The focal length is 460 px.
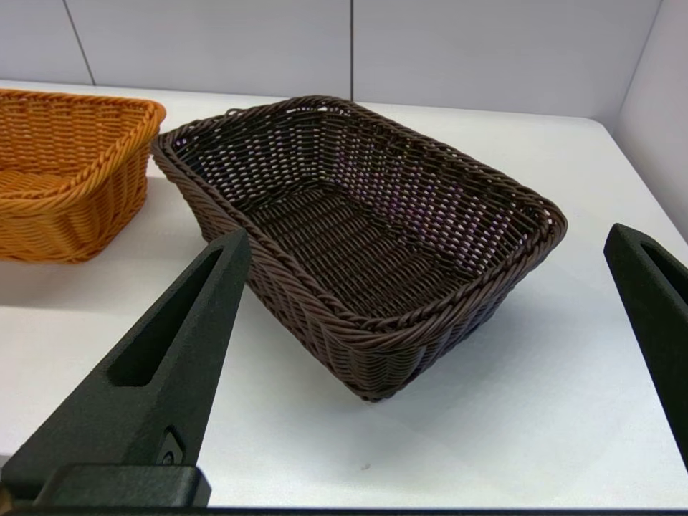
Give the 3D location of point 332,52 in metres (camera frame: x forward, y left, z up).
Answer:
(0.648, 0.015, 0.286)

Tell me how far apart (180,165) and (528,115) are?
518 millimetres

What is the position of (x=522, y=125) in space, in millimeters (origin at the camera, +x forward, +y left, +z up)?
(622, -248, 183)

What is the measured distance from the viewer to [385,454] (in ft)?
0.845

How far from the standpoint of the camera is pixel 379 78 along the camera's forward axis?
661mm

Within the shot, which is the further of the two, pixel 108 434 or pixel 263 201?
pixel 263 201

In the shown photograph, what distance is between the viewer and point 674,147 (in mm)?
517

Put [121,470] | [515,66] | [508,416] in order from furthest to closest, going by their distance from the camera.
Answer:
[515,66]
[508,416]
[121,470]

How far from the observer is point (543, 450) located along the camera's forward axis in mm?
255

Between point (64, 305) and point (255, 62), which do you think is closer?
point (64, 305)

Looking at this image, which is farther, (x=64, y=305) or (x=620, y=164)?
(x=620, y=164)

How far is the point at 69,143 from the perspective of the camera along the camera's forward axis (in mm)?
486

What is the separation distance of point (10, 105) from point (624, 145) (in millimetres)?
741

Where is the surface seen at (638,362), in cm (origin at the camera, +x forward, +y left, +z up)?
(30.0, -20.4, -7.3)

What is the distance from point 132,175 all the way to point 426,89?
1.387 feet

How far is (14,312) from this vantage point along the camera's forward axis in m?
0.357

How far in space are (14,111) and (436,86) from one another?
49.6 cm

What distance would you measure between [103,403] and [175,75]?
2.376 feet

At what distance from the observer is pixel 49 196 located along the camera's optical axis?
34.4cm

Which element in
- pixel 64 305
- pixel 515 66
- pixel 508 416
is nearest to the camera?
pixel 508 416

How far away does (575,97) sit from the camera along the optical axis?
635mm

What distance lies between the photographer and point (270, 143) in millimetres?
437

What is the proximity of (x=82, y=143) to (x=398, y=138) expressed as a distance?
0.318 m
